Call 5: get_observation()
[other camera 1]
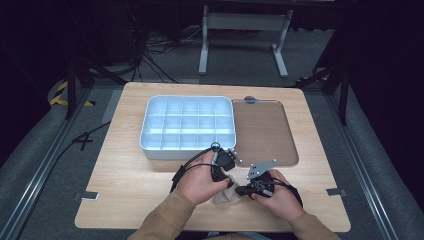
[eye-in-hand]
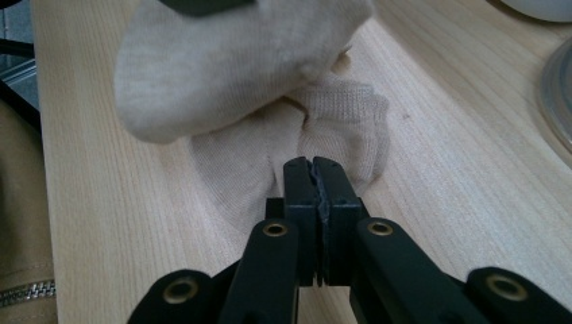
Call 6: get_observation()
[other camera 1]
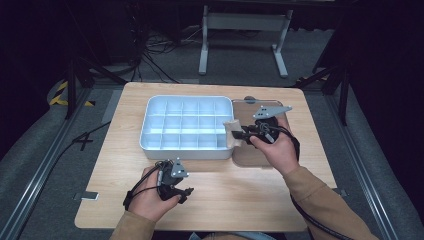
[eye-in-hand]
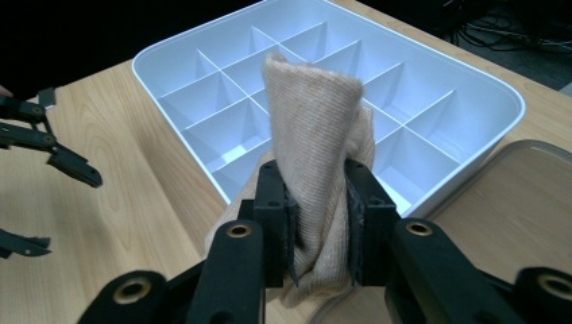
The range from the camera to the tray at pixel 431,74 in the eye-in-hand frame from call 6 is 288 millimeters.
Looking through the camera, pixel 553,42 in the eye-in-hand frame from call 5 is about 122 millimeters away.
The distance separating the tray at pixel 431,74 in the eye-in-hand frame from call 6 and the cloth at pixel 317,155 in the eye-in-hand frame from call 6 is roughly 267 millimeters.
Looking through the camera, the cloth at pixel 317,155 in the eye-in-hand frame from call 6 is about 75 millimeters away.
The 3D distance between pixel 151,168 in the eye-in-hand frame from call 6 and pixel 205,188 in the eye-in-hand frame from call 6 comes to 72 millimeters.
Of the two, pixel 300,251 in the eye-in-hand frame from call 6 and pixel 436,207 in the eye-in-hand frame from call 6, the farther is pixel 436,207 in the eye-in-hand frame from call 6.
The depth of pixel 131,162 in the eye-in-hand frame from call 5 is 134 millimeters.
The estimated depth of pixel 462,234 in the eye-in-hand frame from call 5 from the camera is 101 millimeters.
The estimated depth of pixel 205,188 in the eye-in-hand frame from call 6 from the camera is 297 millimeters.
